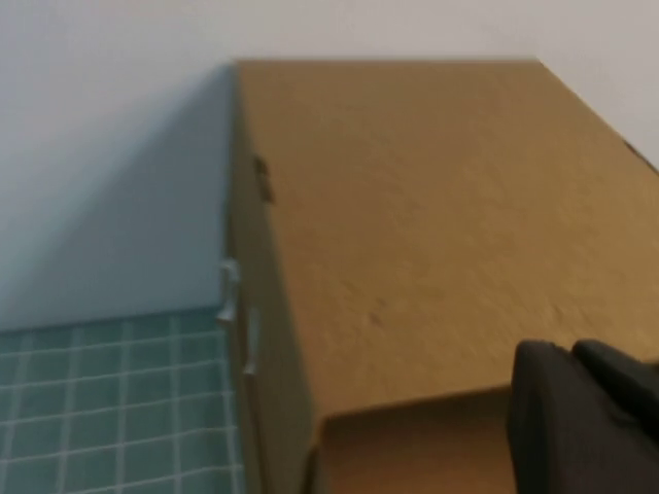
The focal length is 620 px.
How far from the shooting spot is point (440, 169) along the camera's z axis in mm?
425

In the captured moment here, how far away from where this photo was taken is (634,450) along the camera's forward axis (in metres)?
0.079

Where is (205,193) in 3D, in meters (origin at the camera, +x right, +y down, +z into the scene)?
(-0.108, -0.057, 0.574)

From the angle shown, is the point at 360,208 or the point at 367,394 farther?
the point at 360,208

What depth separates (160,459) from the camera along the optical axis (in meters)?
0.543

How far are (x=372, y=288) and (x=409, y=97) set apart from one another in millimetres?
228

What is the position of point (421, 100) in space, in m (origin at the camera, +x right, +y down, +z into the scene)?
(0.078, -0.124, 0.499)

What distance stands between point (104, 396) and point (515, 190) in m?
0.415

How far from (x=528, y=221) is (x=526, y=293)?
67 mm

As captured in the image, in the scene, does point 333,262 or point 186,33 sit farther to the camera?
point 186,33

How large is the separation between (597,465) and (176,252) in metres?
0.565

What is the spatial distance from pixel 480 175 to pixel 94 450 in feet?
1.305

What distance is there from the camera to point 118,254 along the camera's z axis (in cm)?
60.2

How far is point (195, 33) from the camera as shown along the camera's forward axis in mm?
484

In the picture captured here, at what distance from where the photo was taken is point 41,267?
1.958 feet

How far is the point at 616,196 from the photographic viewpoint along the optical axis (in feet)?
1.362

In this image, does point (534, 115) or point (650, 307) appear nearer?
point (650, 307)

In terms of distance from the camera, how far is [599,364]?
10.4cm

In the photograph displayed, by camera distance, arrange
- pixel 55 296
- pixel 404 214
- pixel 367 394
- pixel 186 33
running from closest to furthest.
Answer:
pixel 367 394 < pixel 404 214 < pixel 186 33 < pixel 55 296

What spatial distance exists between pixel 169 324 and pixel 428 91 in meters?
0.358

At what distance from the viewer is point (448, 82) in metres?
0.527

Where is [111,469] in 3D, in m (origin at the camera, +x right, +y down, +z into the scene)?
(-0.179, 0.182, 0.534)

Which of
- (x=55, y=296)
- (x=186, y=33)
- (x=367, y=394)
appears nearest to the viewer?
(x=367, y=394)
